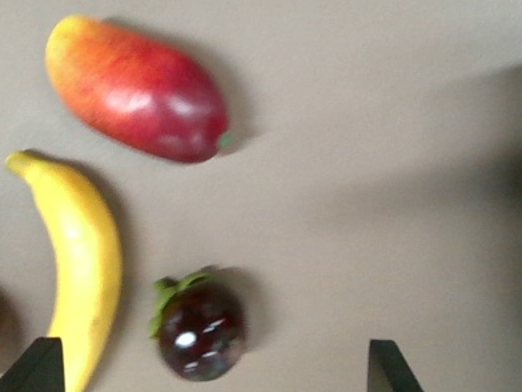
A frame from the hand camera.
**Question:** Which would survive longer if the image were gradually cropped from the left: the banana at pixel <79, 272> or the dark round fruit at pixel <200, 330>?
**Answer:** The dark round fruit.

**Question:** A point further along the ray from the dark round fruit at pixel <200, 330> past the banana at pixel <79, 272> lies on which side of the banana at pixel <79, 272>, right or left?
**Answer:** Left.

